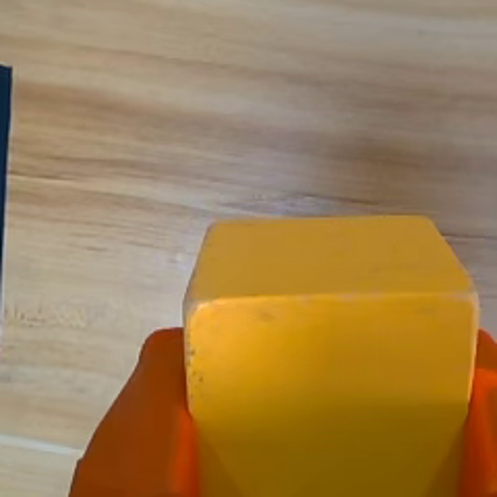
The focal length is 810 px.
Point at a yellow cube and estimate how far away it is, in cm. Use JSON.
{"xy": [330, 326], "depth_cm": 11.4}
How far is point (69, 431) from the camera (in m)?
0.29
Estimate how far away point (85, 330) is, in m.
0.28
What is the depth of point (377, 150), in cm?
25.6
